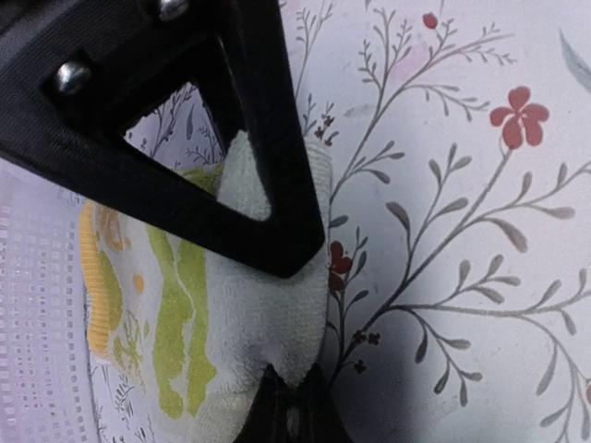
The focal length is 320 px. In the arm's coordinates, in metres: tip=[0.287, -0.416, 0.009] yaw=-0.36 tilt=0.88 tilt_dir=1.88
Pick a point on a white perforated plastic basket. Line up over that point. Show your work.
White perforated plastic basket: pixel (46, 397)
Going straight down, the gripper lands at: (306, 371)
Offset right in the picture ~ -0.239 m
Offset up in the picture ~ -0.084 m
Picture right, in the arm's axes = (cos(yaw), sin(yaw)) = (cos(-0.36), sin(-0.36)) = (0.936, -0.352)
Picture up, in the arm's axes = (-sin(yaw), cos(yaw)) = (0.352, 0.936)
Move = offset right * picture right + offset up * picture up = -0.239 * (0.936, -0.352) + (-0.084) * (0.352, 0.936) = (-0.253, 0.006) m
New position = tip + move = (0.287, -0.416) + (-0.253, 0.006) = (0.034, -0.410) m
Distance to move = sqrt((-0.253)**2 + 0.006**2) = 0.253 m
Already lined up (within 0.02 m)? 0.253 >= 0.02, so no
